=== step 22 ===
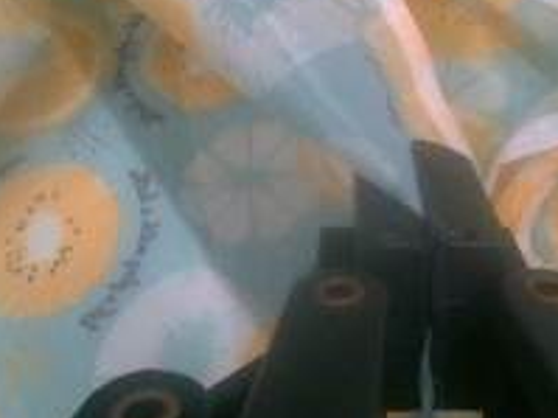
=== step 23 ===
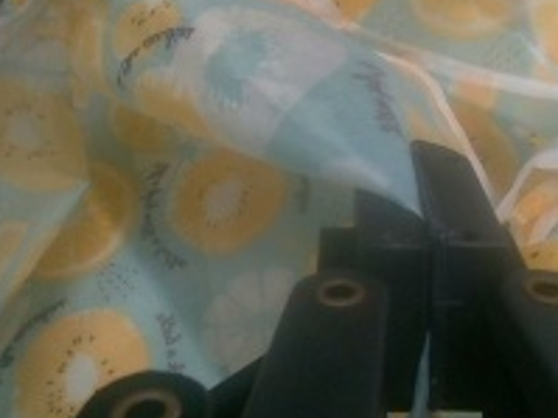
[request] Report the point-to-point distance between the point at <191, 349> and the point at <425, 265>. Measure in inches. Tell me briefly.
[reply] Best guess: 5.3in.
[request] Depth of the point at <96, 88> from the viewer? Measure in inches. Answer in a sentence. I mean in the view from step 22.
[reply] It's about 7.5in away.
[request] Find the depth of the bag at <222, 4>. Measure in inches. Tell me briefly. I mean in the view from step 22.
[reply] Roughly 4.4in from the viewpoint.
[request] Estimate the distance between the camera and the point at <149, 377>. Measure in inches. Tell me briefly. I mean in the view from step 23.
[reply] 2.5in, roughly.
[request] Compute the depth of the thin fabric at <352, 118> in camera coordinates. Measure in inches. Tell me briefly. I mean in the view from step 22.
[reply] Looks like 3.9in.
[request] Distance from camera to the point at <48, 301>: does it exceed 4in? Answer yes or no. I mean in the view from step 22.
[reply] yes
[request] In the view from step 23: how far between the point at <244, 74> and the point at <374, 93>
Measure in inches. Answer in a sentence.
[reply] It's about 1.0in.
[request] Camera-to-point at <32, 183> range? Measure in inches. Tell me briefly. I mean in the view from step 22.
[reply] About 7.2in from the camera.
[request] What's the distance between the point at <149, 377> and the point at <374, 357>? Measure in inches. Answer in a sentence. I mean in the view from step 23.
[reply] My estimate is 0.9in.
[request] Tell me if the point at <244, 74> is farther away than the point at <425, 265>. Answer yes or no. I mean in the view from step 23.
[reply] yes
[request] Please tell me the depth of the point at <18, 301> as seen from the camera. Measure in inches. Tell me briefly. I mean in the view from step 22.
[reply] Looks like 6.6in.
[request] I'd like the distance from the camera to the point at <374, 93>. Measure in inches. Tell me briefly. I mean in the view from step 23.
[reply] Looks like 4.5in.
